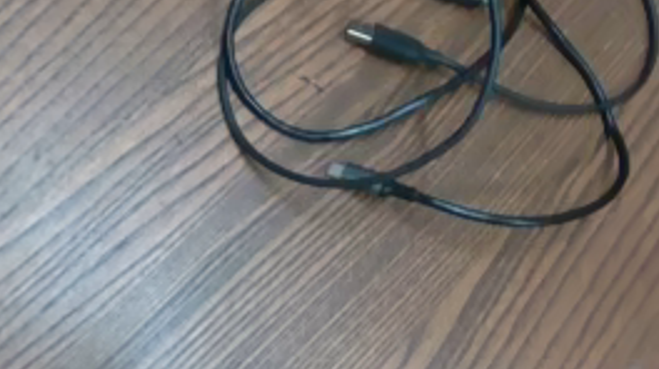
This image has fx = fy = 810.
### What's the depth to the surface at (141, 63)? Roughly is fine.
378 mm

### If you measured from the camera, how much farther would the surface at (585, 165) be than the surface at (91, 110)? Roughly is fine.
76 mm

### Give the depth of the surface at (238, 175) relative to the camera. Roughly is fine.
380 mm

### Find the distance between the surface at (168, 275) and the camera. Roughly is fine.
360 mm

